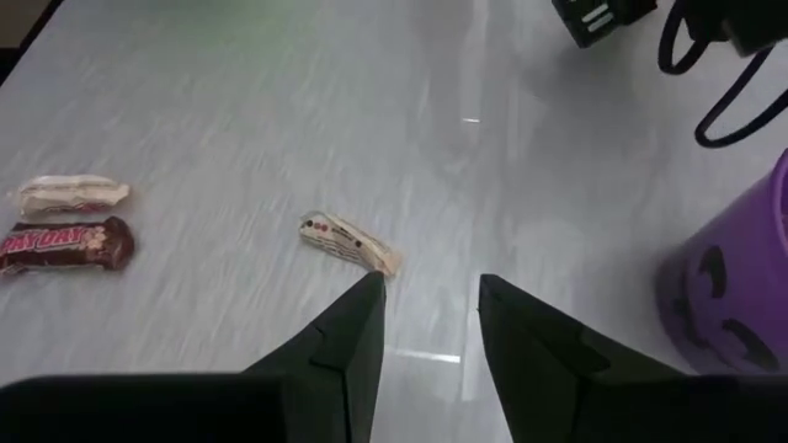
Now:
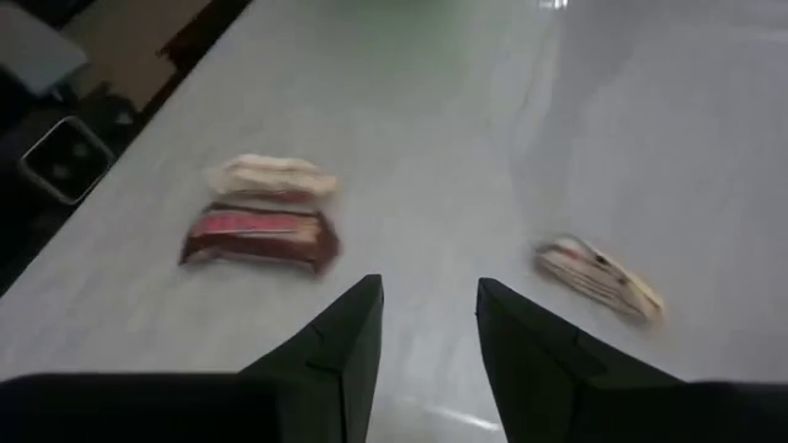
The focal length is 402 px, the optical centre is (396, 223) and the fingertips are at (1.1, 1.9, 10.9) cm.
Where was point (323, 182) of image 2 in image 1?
[115, 192]
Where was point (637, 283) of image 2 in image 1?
[367, 244]
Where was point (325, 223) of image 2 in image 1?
[120, 227]
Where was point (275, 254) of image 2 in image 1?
[71, 261]
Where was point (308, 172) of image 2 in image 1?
[100, 185]
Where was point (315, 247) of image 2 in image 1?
[106, 251]
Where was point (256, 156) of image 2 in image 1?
[50, 177]
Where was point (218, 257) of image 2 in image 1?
[25, 270]
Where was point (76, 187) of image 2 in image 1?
out of view
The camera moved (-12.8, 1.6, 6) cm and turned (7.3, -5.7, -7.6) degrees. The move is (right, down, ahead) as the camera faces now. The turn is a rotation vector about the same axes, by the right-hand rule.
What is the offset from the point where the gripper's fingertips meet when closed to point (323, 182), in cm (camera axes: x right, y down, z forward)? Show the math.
In image 1: (115, 192)
Lens distortion: small
With the camera's turn undone = (115, 192) rotated by (-7.3, 5.7, 7.6) degrees = (175, 212)
Shift in x = 175 - 323 = -148 px
Pixels from centre = 175 - 396 = -221 px
Depth = (focal length * move right - pixels from centre * move ahead) / shift = (402 * (-12.8) - (-221) * 6) / (-148) = (-5145.6 - (-1326)) / (-148) = -3819.6 / (-148) = 25.8 cm
Right of the camera = (x - centre x) * depth / focal length = (323 - 396) * 25.8 / 402 = -4.7 cm
Down from the camera = (y - centre y) * depth / focal length = (182 - 223) * 25.8 / 402 = -2.6 cm
Offset = (right, down, depth) - fingertips = (-4.7, -2.6, 25.8) - (1.1, 1.9, 10.9) = (-5.8, -4.5, 14.9) cm
If I closed now, would that point be between the fingertips? no
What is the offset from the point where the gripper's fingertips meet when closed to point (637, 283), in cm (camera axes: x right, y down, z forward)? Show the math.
In image 1: (367, 244)
Lens distortion: small
With the camera's turn undone = (367, 244) rotated by (-7.3, 5.7, 7.6) degrees = (401, 294)
Shift in x = 401 - 637 = -236 px
Pixels from centre = 401 - 396 = 5 px
Depth = (focal length * move right - pixels from centre * move ahead) / shift = (402 * (-12.8) - 5 * 6) / (-236) = (-5145.6 - 30) / (-236) = -5175.6 / (-236) = 21.9 cm
Right of the camera ≈ 13.3 cm
Down from the camera ≈ 3.3 cm
Offset = (right, down, depth) - fingertips = (13.3, 3.3, 21.9) - (1.1, 1.9, 10.9) = (12.2, 1.4, 11.0) cm
If I closed now, would that point be between the fingertips? no
